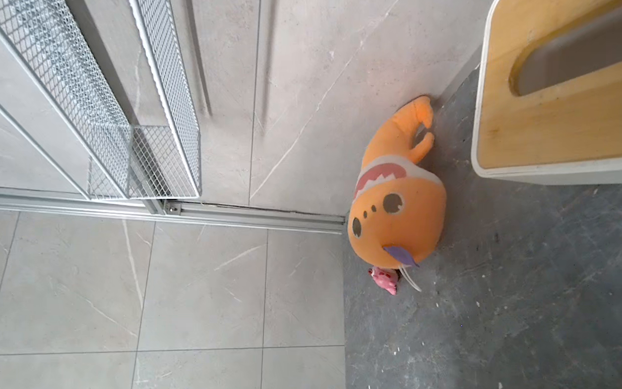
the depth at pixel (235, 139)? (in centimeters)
56.7
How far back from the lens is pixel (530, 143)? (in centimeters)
19.3
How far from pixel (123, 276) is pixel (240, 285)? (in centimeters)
23.6
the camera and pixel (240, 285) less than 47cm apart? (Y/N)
N.
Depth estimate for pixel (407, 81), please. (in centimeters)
42.5
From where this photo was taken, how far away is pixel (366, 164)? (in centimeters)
43.5
